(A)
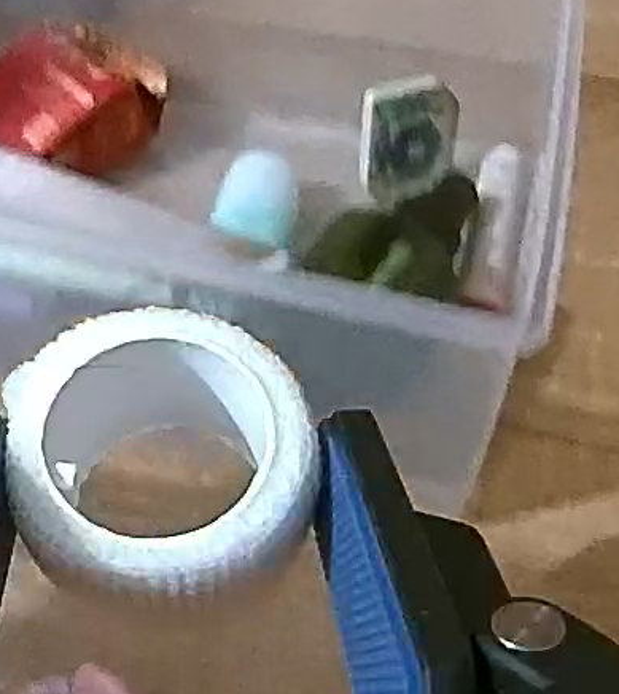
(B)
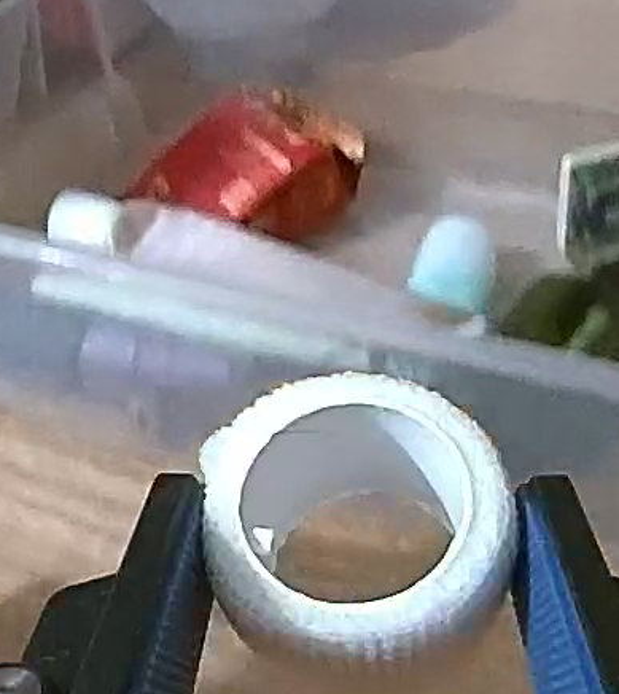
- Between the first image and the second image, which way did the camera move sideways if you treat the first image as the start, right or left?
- left
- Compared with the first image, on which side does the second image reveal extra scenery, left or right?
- left
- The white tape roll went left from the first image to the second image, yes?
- no
